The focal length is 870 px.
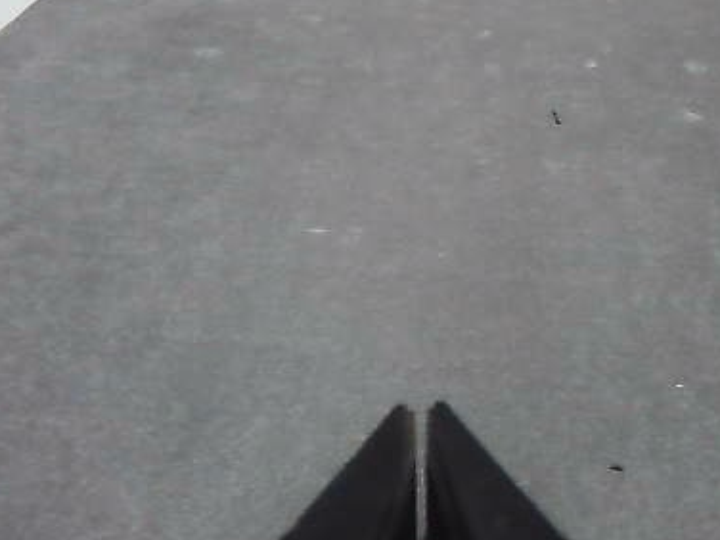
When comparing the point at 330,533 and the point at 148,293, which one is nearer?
the point at 330,533

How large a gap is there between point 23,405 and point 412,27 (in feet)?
1.223

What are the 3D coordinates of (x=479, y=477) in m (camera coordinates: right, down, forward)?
(0.013, 0.023, 0.098)

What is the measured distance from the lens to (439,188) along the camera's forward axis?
1.308 feet

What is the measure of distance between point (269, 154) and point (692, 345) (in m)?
0.217

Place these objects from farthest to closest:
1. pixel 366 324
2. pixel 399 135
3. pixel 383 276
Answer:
pixel 399 135 → pixel 383 276 → pixel 366 324

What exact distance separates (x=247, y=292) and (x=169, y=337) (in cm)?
3.6

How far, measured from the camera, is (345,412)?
0.287 metres

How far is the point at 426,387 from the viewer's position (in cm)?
29.6

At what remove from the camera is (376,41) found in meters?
0.547

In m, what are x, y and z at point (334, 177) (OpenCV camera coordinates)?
(-0.012, -0.044, 0.406)

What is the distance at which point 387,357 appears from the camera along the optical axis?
0.307 meters

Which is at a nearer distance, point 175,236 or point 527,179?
point 175,236

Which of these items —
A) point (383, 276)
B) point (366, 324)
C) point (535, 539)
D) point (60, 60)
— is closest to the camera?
point (535, 539)

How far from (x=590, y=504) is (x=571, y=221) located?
15.4 cm

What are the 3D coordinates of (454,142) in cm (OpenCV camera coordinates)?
(4.8, -6.5, 43.5)

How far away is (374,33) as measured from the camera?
0.557m

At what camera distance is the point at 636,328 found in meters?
0.319

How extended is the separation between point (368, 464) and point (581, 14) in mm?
549

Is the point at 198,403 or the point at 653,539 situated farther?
the point at 198,403

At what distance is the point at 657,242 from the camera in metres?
0.365

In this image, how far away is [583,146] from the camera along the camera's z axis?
433 mm

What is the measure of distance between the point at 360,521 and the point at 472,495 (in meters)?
0.013
